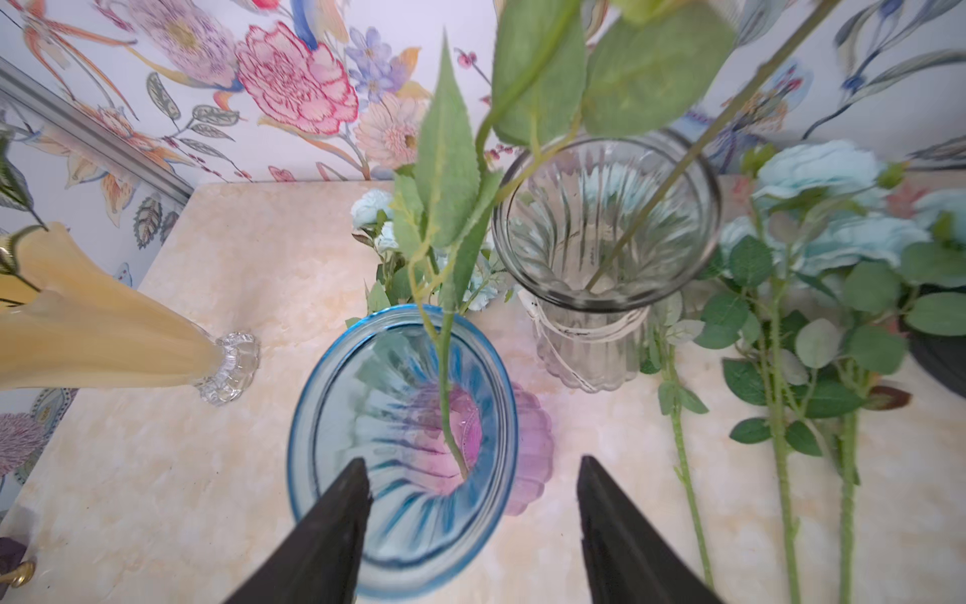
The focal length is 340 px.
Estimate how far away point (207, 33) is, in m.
0.353
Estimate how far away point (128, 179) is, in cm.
60.6
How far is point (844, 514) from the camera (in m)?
0.240
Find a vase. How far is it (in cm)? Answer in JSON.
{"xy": [367, 411], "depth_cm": 15.9}
